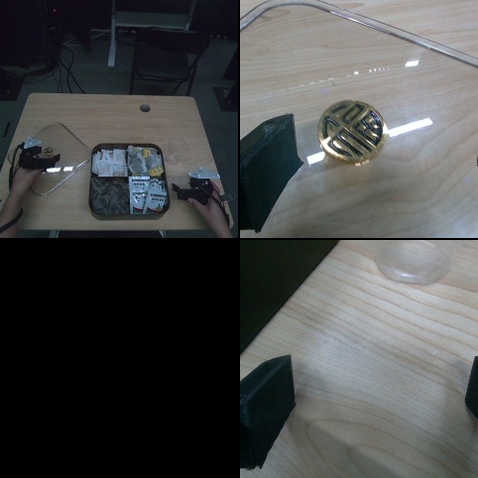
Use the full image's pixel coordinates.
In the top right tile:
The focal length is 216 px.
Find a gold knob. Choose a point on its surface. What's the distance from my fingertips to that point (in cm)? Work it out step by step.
Where the fingertips would meet: pixel (386, 133), depth ≈ 11.4 cm
Gold knob: pixel (353, 132), depth ≈ 10.1 cm
Ahead = object depth − fingertip depth = 10.1 − 11.4 = -1.3 cm
Right of the fingertips ≈ -1.6 cm
Down from the fingertips ≈ -0.1 cm
Total distance = √(ahead² + right² + down²) = √((-1.3)² + (-1.6)² + (-0.1)²) = 2.1 cm
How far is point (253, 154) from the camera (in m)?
0.065
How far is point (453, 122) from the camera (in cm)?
15.4
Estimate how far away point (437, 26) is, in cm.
21.3
